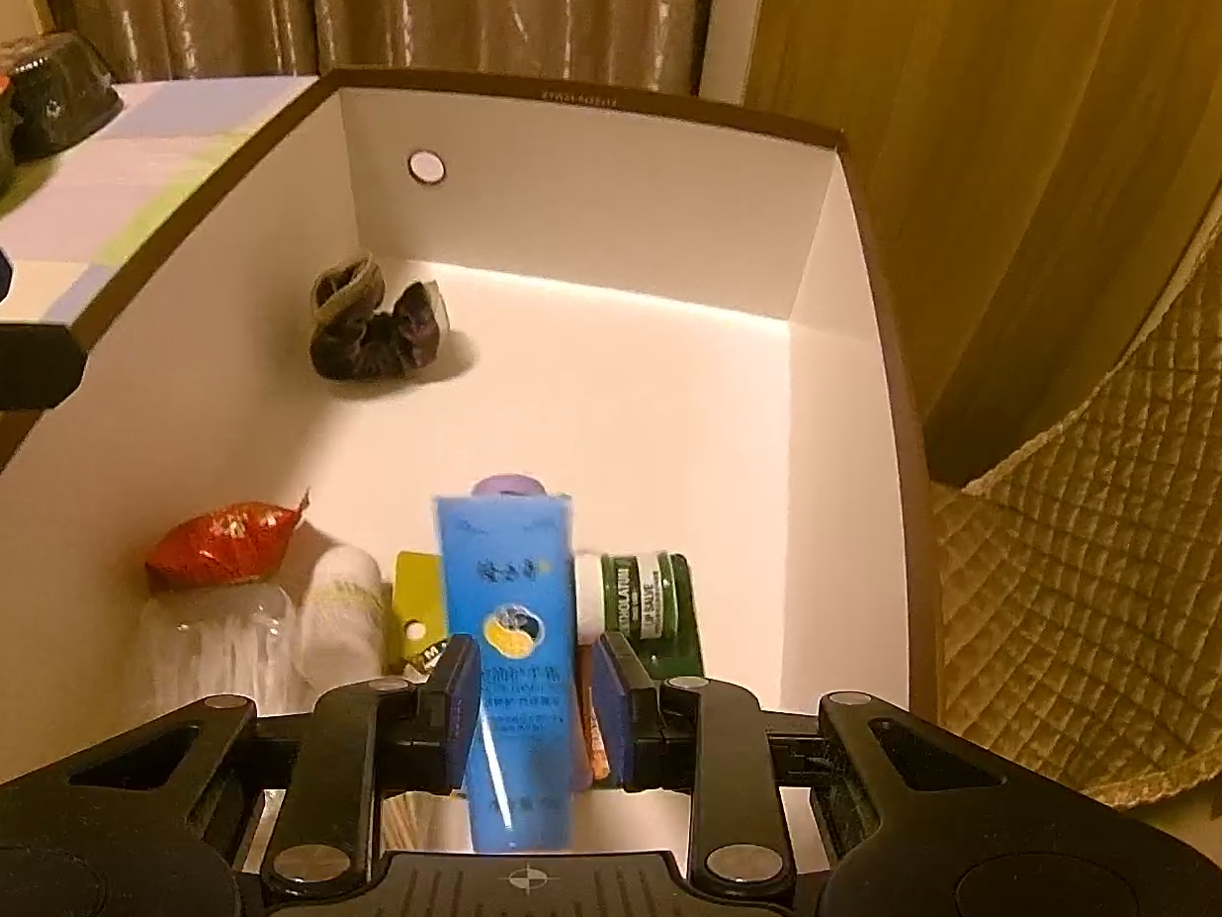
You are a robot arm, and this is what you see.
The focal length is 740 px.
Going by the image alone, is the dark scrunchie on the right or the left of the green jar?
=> left
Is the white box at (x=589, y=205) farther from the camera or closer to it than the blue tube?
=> farther
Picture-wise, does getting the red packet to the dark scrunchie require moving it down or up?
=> up
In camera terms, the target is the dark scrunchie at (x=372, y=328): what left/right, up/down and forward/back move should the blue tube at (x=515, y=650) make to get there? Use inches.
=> left by 2.5 in, up by 4.6 in, forward by 3.6 in
